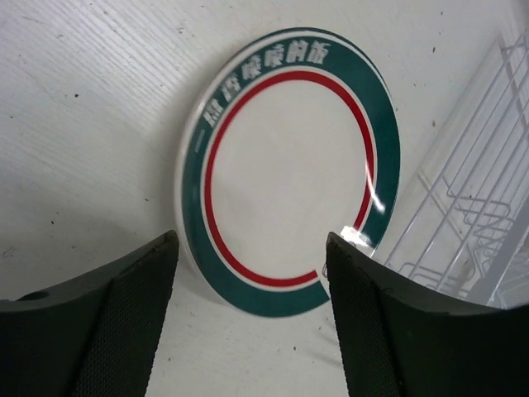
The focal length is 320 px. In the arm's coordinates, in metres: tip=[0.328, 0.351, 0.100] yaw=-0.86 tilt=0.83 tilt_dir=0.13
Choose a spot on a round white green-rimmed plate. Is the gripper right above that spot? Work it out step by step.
Round white green-rimmed plate: at (289, 156)
Where the gripper would land: (200, 208)
Error right in the image ≈ 0.079 m
Error up in the image ≈ 0.029 m
Image right, in the arm's axes = (cos(yaw), sin(yaw)) = (cos(-0.86), sin(-0.86)) = (0.652, -0.758)
Image up, in the arm's axes = (-sin(yaw), cos(yaw)) = (0.758, 0.652)
Move = error right * image right + error up * image up = 0.079 * (0.652, -0.758) + 0.029 * (0.758, 0.652) = (0.073, -0.041) m
Goal = tip + move = (0.328, 0.351) + (0.073, -0.041) = (0.401, 0.310) m
Distance to move = sqrt(0.073^2 + (-0.041)^2) = 0.084 m
Lined up (within 0.02 m)? 0.084 >= 0.02, so no
